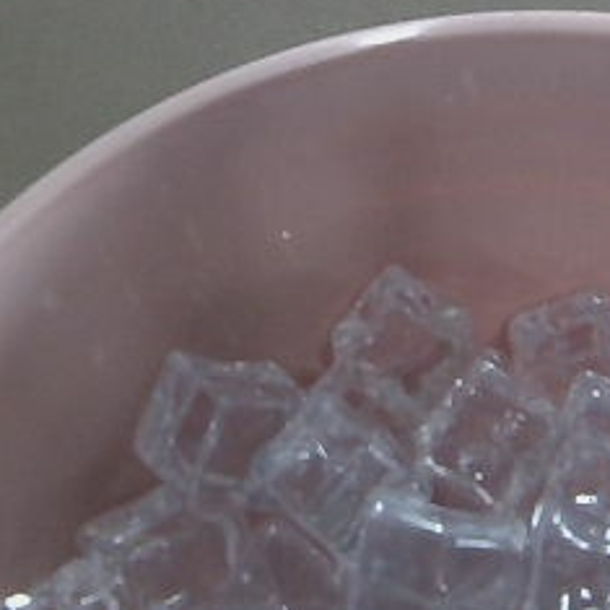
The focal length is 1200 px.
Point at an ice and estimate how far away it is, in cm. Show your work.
Position in the image: (208, 419)
Edges: (179, 488), (243, 361)
Apparent size = √((243 − 179)² + (488 − 361)²) = 142 px
Actual size ≈ 2.5 cm
Distance = focal length × actual size / apparent size = 1200 × 2.5 / 142 = 21.1 cm
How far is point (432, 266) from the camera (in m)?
0.211
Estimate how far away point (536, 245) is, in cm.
20.7
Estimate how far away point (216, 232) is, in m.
0.190
